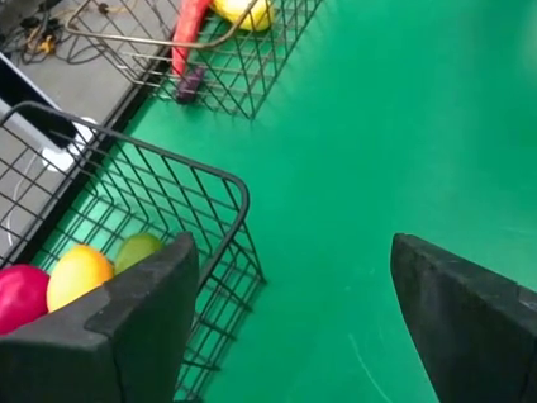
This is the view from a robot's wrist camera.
Question: From the camera's view, does the green fruit located at (142, 245) sit to the right or to the left of the red fruit located at (9, 306)?
Answer: right

Question: Should the robot shift its gripper right or left to make more space between the gripper and the small yellow-green round fruit located at (82, 270)?
Answer: right

Question: In the image, to move the red fruit located at (9, 306) to the green fruit located at (142, 245), is the direction down or up?
Answer: up

Question: If the gripper moves 9.5 cm straight forward, do its fingertips overshoot the position level with the green fruit located at (142, 245)?
Answer: no

